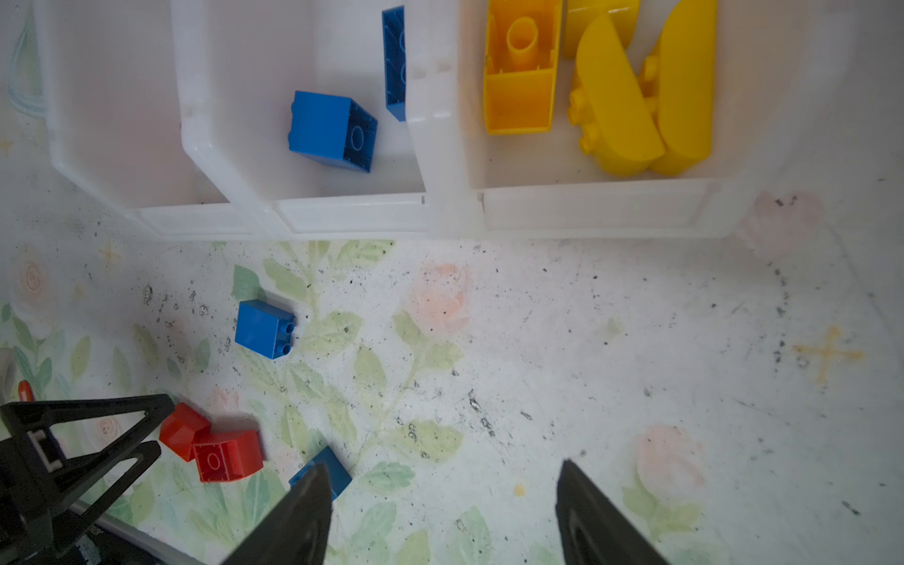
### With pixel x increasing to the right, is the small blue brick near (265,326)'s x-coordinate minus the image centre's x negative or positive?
negative

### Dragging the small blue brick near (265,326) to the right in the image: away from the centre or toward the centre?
toward the centre

